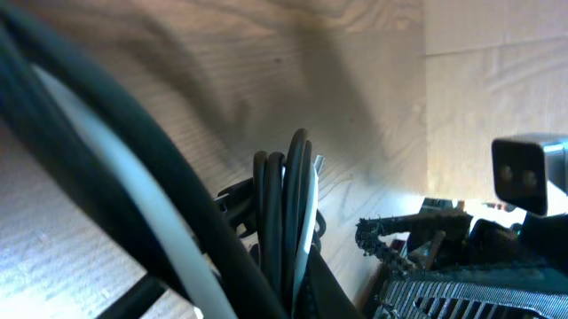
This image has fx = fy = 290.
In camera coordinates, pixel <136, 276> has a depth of 14.7 cm.
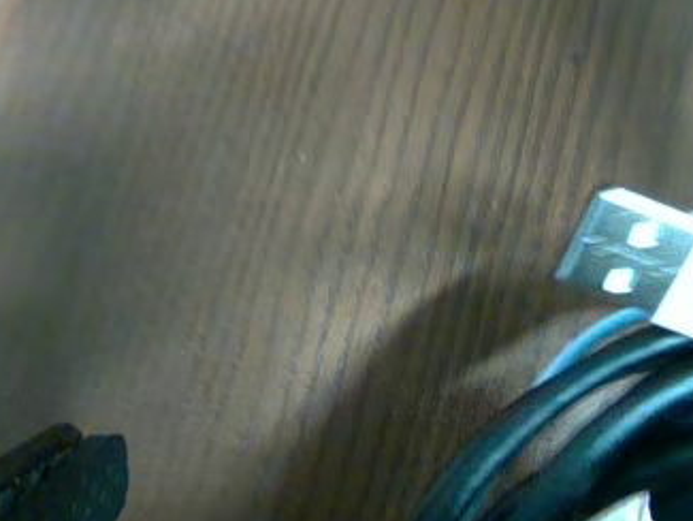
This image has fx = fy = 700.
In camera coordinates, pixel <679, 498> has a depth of 9.5 cm.
